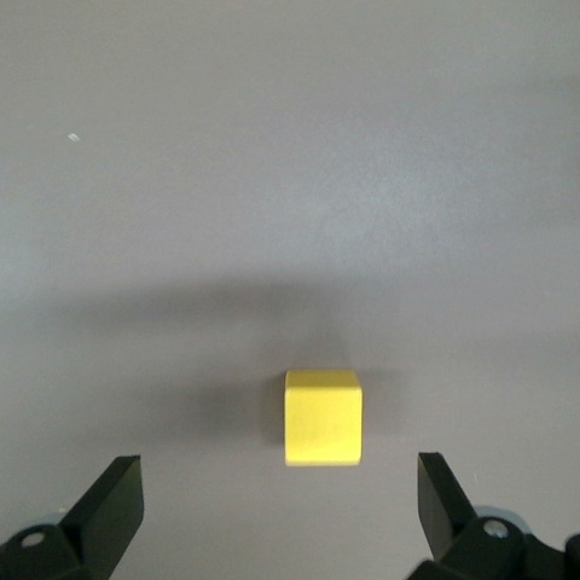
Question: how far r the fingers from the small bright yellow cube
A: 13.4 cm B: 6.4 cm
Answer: A: 13.4 cm

